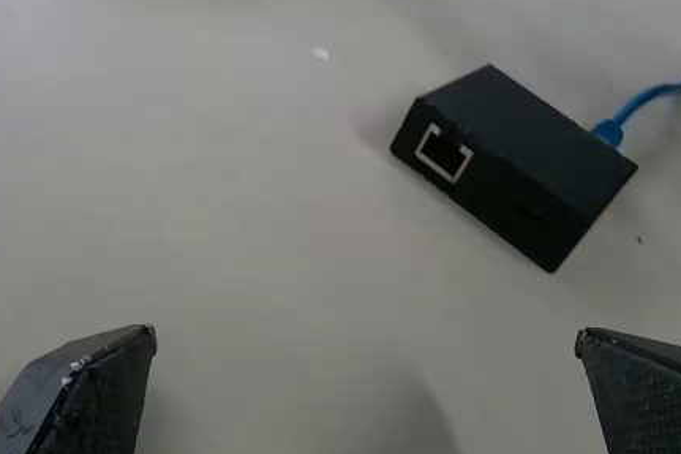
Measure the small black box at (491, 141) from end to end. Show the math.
Actual size ≈ 5.3 cm
Edge pixels: (428, 94), (593, 219)
Size in the image = √((593 - 428)² + (219 - 94)²) = 207 px
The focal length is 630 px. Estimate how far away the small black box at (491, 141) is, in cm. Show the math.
Distance from the camera = focal length · actual size / size in the image = 630 · 5.3 / 207 = 16.1 cm
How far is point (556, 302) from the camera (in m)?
0.161
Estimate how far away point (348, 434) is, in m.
0.114
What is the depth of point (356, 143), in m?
0.177
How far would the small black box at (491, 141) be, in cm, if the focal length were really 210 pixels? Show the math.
Distance from the camera = focal length · actual size / size in the image = 210 · 5.3 / 207 = 5.4 cm
